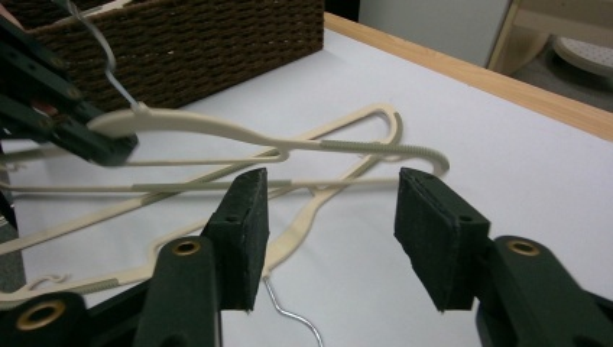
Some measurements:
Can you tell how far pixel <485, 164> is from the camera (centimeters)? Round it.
30 cm

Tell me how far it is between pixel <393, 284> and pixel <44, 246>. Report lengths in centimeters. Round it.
29 cm

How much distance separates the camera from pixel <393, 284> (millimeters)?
225 mm

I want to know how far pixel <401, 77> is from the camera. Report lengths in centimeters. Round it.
42 cm

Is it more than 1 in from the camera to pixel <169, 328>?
yes

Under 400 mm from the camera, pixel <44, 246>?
yes

